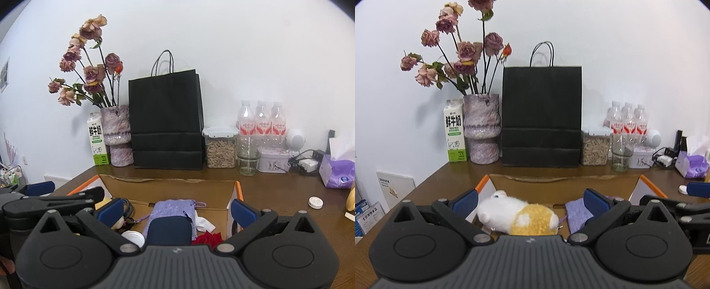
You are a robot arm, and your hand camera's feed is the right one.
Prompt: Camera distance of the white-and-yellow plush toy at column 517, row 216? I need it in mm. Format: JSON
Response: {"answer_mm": 201}

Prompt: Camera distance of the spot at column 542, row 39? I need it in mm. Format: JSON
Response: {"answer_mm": 531}

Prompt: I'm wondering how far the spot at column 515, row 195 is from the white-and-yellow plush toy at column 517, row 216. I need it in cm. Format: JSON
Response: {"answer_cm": 12.9}

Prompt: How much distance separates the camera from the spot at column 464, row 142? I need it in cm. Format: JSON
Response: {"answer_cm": 57.2}

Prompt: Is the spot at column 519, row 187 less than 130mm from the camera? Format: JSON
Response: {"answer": false}

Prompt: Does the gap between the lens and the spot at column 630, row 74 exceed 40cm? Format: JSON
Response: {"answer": true}

